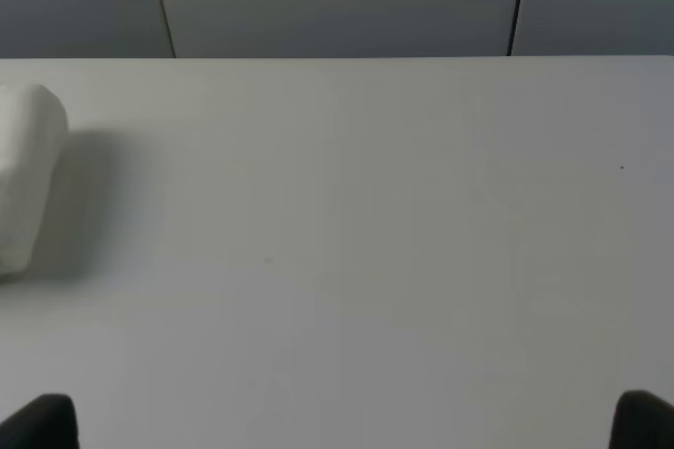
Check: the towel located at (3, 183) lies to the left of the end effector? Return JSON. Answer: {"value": true}
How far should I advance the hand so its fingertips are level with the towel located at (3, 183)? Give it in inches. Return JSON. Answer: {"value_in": 14}
